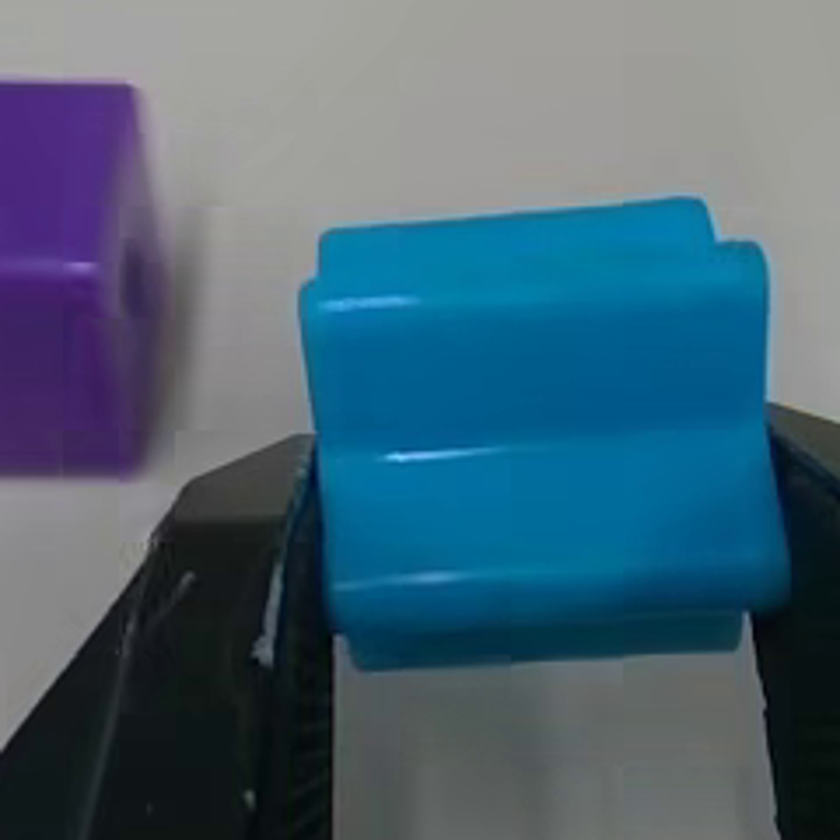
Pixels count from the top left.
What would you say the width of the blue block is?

The blue block is roughly 29mm across.

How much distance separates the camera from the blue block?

From where the picture was taken, the blue block is about 88mm away.

